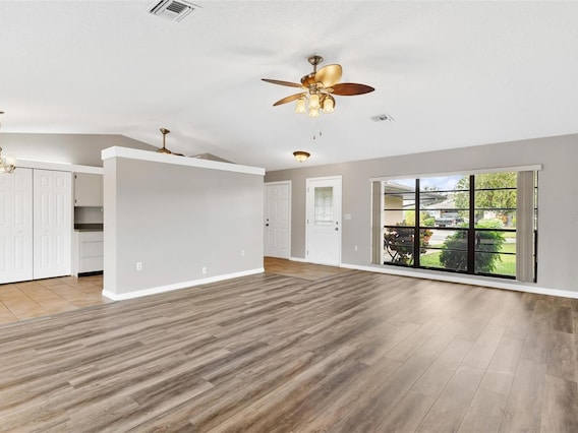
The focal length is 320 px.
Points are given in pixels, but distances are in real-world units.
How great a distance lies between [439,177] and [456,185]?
419 millimetres

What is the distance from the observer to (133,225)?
4.67 meters

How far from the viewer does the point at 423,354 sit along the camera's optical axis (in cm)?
283

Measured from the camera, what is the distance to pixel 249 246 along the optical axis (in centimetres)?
649

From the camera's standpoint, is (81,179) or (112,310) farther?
(81,179)

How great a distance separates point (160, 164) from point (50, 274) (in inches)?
127

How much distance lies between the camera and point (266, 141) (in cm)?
648

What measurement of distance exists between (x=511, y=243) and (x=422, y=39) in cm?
525

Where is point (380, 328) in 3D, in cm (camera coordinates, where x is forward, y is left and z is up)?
(345, -99, -122)

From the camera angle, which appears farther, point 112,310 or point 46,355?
point 112,310

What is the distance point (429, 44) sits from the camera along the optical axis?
2.98m

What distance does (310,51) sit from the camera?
125 inches

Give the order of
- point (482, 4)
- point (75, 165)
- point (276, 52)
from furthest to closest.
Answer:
point (75, 165), point (276, 52), point (482, 4)

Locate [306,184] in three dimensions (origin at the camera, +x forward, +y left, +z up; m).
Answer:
(8.16, -0.46, 0.83)

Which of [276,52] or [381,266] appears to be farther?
[381,266]

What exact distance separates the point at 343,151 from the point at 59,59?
5.00m

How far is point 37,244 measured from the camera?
18.7 ft

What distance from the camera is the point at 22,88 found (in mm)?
3720

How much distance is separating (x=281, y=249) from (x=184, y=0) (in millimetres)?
6968

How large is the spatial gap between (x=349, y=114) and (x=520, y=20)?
8.21 ft

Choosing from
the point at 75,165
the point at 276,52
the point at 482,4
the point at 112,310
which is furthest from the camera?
the point at 75,165

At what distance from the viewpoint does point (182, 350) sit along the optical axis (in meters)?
2.85

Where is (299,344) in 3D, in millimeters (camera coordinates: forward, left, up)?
(3011, -100, -1216)
